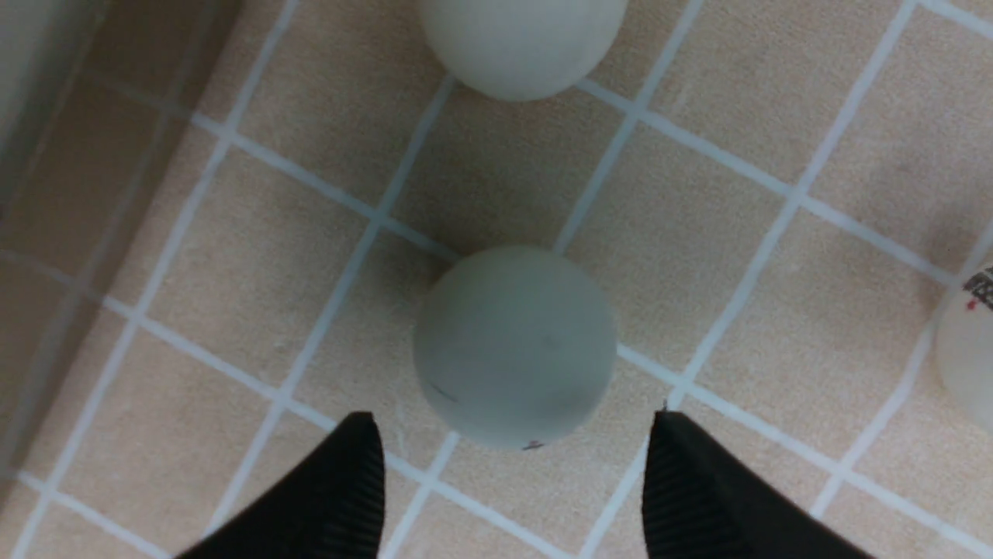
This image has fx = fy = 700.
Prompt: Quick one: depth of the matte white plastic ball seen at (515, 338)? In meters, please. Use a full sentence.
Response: In this image, the depth of the matte white plastic ball seen at (515, 338) is roughly 0.124 m.

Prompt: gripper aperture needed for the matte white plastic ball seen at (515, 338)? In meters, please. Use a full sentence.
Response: To fit around the matte white plastic ball seen at (515, 338), the fingers should spread 0.038 m.

